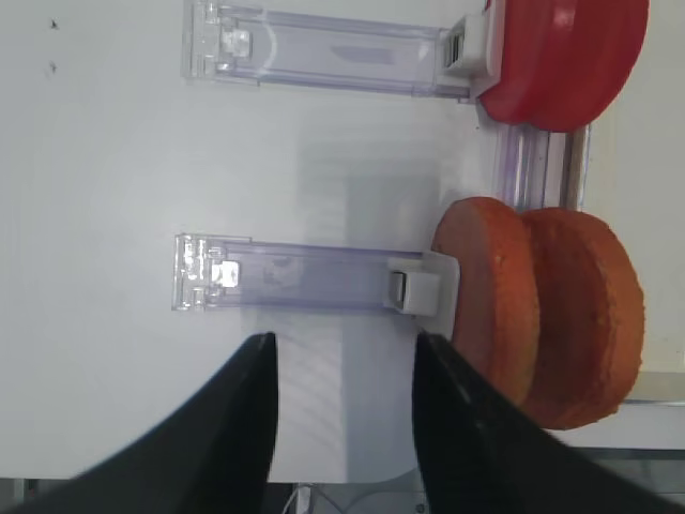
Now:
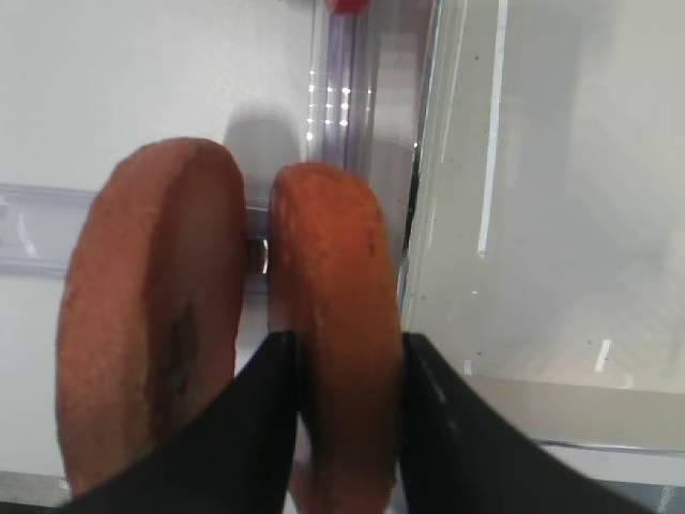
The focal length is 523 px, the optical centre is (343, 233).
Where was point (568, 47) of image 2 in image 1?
[636, 154]
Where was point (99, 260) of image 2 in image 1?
[509, 243]
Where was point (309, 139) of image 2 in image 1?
hidden
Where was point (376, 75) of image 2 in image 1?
[531, 170]
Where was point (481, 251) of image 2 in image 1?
hidden
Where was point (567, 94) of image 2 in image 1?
[638, 180]
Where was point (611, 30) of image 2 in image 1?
[657, 145]
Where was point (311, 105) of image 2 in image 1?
[493, 188]
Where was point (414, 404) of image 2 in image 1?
on the gripper
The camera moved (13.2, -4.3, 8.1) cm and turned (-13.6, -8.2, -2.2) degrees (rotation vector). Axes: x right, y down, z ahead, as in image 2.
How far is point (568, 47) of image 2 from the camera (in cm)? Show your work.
Match in image 1: (636, 154)
Lens distortion: small
With the camera's turn undone = (636, 154) rotated by (13.6, 8.2, 2.2) degrees = (776, 19)
Parallax in x = 776 − 568 = 208 px
Pixels from centre = 776 − 343 = 433 px
Depth = (focal length × move right − pixels from centre × move ahead) / parallax = (523 × 13.2 − 433 × 8.1) / 208 = (6903.6 − 3507.3) / 208 = 3396.3 / 208 = 16.3 cm
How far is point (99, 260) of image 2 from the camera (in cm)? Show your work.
Match in image 1: (509, 243)
Lens distortion: small
With the camera's turn undone = (509, 243) rotated by (13.6, 8.2, 2.2) degrees = (603, 122)
Parallax in x = 603 − 99 = 504 px
Pixels from centre = 603 − 343 = 260 px
Depth = (focal length × move right − pixels from centre × move ahead) / parallax = (523 × 13.2 − 260 × 8.1) / 504 = (6903.6 − 2106) / 504 = 4797.6 / 504 = 9.5 cm
